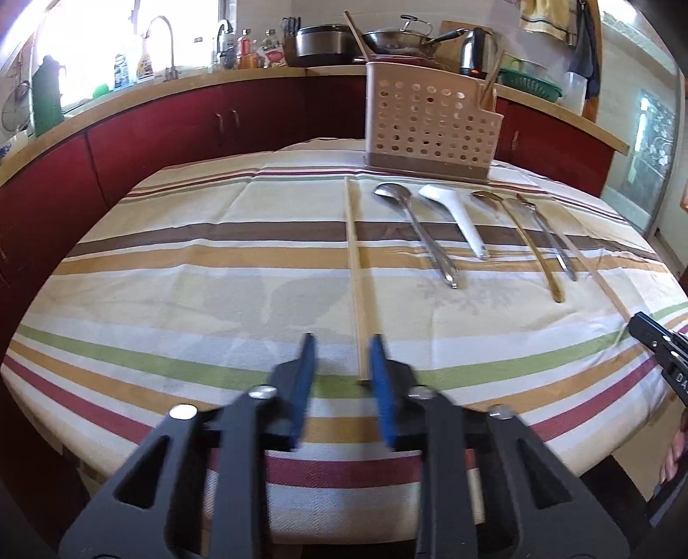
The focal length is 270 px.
viewer distance to the gold spoon at [550, 280] (centimetres): 17.2
more distant: the beige perforated utensil caddy at [427, 124] or the wooden chopstick at [354, 275]: beige perforated utensil caddy
depth order the point at [305, 267] vs the fork at [551, 240] - farther: fork at [551, 240]
